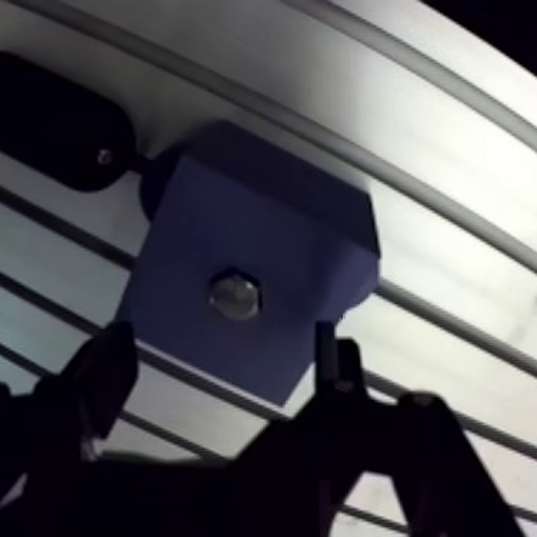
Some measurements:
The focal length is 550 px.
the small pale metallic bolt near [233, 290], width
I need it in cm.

1.8 centimetres

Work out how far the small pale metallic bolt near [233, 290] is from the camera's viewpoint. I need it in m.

0.187 metres

